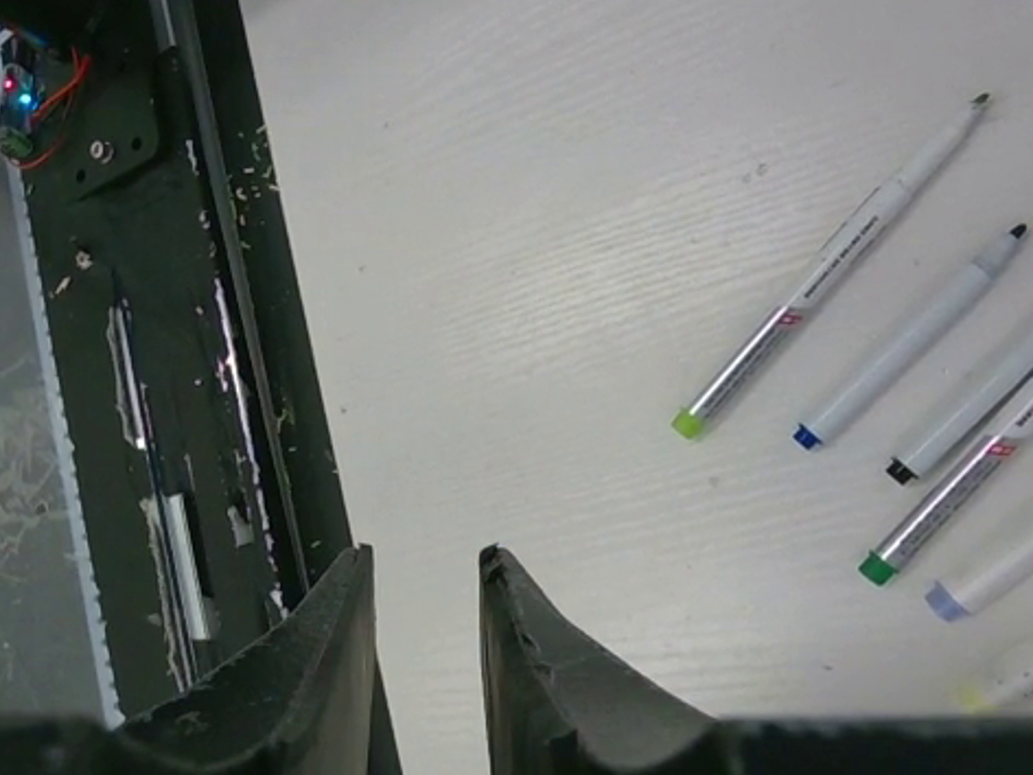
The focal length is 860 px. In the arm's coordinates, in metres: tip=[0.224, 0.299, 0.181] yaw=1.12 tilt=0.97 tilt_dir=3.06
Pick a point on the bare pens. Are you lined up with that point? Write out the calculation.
Bare pens: at (813, 287)
Where the gripper would land if it went straight down: (653, 505)
Gap right in the picture ≈ 0.053 m
Gap up in the picture ≈ 0.070 m
Picture right, in the arm's axes = (cos(yaw), sin(yaw)) = (cos(1.12), sin(1.12)) = (0.436, 0.900)
Picture up, in the arm's axes = (-sin(yaw), cos(yaw)) = (-0.900, 0.436)
Move = gap right × picture right + gap up × picture up = 0.053 × (0.436, 0.900) + 0.070 × (-0.900, 0.436) = (-0.040, 0.078) m
Target = tip + move = (0.224, 0.299) + (-0.040, 0.078) = (0.184, 0.377) m
Length of the move = √((-0.040)² + 0.078²) = 0.088 m
Lined up (within 0.02 m)? 0.088 ≥ 0.02, so no
